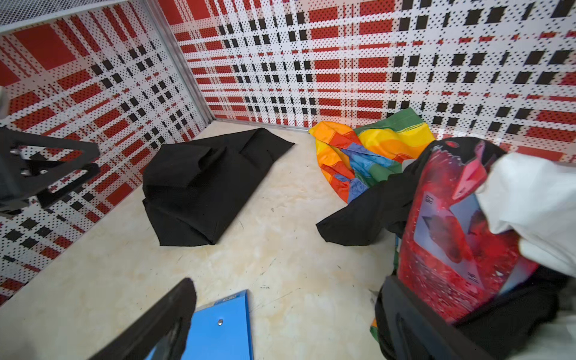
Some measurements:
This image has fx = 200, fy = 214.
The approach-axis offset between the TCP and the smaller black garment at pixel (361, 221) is 23 cm.
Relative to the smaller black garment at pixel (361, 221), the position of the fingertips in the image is lower.
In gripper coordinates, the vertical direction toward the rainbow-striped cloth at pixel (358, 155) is down.
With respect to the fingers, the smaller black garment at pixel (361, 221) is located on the right.
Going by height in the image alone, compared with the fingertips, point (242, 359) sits lower.
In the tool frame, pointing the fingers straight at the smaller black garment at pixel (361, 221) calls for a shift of 13 cm to the right and 15 cm down.
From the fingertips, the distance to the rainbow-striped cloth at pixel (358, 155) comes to 42 cm.
